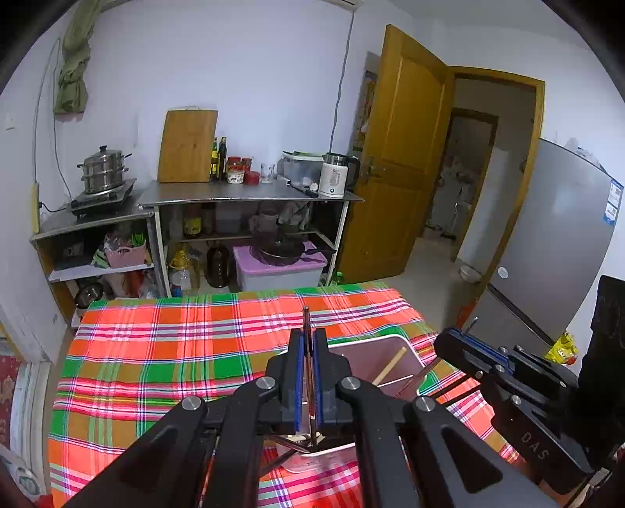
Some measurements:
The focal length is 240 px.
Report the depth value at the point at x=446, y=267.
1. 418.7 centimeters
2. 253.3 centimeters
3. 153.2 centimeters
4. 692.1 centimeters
2
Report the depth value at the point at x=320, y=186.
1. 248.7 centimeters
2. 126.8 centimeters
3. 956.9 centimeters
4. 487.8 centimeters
2
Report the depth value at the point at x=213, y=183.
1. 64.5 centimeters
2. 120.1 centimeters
2
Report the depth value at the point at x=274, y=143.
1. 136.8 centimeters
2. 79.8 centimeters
1
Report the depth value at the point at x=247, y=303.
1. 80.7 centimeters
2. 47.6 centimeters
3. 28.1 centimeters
2
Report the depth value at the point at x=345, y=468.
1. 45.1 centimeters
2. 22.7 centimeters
2
